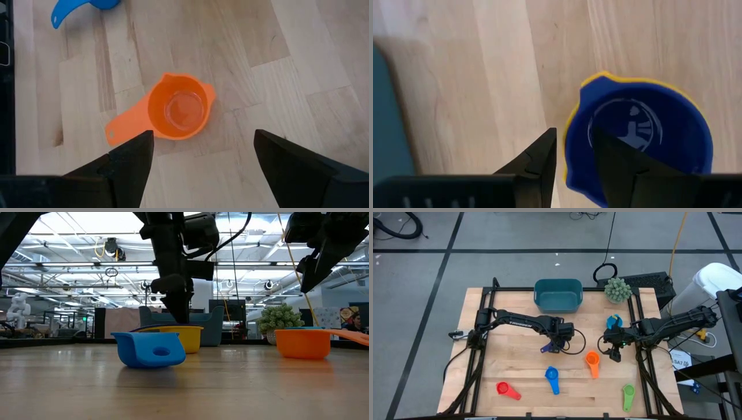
Tell me how far into the scene the dark blue cup at pixel (x=644, y=138) sits, measured from the camera. Round it. 0.14 metres
Tell me the distance from the camera to pixel (x=408, y=93). Round it. 0.18 metres
Is pixel (x=663, y=66) more than 0.1 metres from where the picture was taken? Write 1 for yes and 0 for no. 1
Work out how far pixel (x=727, y=27) is from the camera's viewpoint. Round it. 0.13 metres
How far into the scene is pixel (x=486, y=148), counting from the camera? Round it. 0.17 metres
From where this photo was taken, how far away is pixel (x=475, y=25)? Round it. 0.16 metres
what is distance of pixel (x=575, y=21) to the camera
Round it. 0.14 metres
What's the straight distance from pixel (x=475, y=25) over to the dark blue cup at pixel (x=644, y=138)? Round it. 0.17 metres
